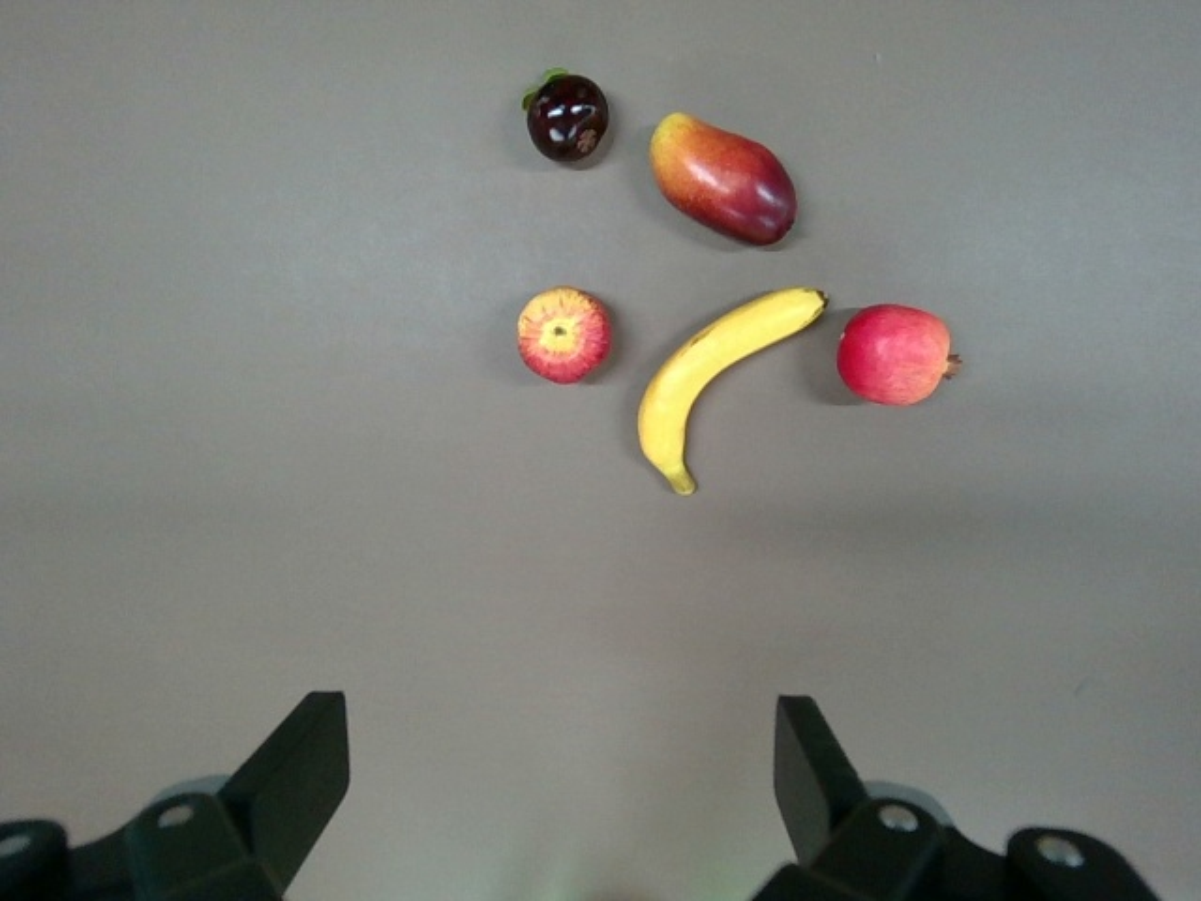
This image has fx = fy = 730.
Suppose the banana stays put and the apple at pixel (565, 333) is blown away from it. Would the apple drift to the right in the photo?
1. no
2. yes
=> 1
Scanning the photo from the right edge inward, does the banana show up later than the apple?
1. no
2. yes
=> 1
